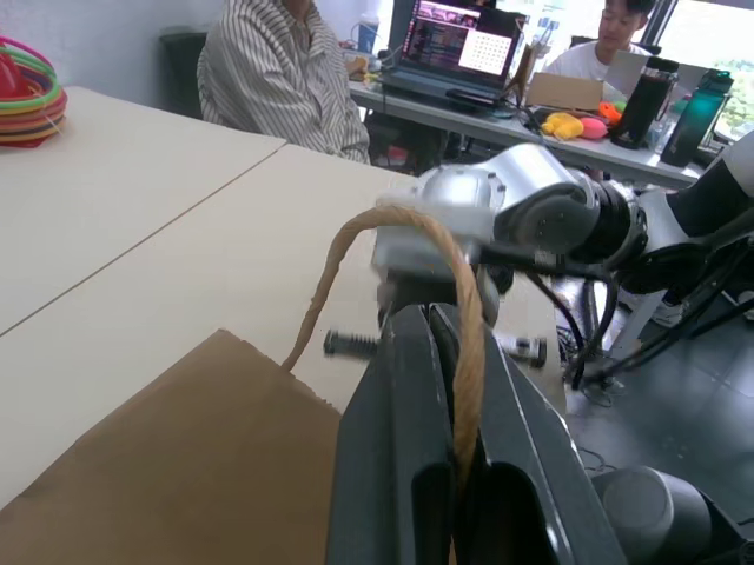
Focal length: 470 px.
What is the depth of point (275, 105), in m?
1.035
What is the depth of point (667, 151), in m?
1.062
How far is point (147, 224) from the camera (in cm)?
49.3
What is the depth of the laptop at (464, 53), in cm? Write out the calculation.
Physical size ≈ 32.6 cm
Edges: (403, 42), (511, 62)
Size in the image = sqrt((511 - 403)^2 + (62 - 42)^2) = 110 px
Distance from the camera = focal length * physical size / size in the image = 470 * 32.6 / 110 = 139.3 cm
